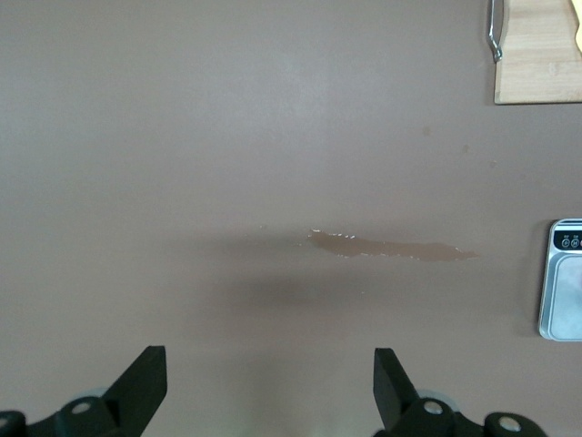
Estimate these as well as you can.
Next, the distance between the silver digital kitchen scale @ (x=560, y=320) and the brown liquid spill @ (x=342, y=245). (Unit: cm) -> 36.8 cm.
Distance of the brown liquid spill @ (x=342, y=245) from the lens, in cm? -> 57.6 cm.
